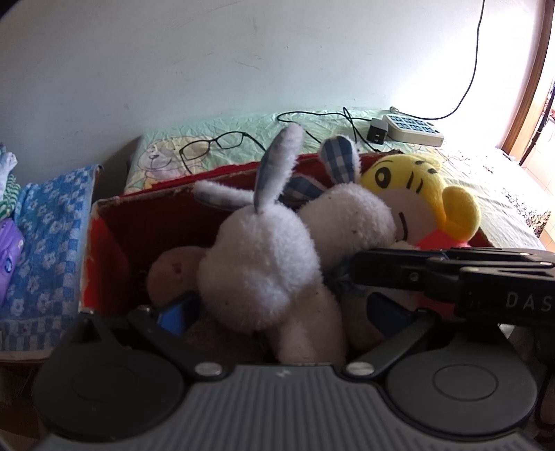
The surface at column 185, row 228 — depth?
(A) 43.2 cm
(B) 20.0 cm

B

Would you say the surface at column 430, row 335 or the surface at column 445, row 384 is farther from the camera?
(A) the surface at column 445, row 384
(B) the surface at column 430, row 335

B

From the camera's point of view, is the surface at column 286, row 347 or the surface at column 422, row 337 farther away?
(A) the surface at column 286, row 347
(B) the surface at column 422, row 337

A

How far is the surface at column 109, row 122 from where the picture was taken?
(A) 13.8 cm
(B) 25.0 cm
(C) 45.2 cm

C

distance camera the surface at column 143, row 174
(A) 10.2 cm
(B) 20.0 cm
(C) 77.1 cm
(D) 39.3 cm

D

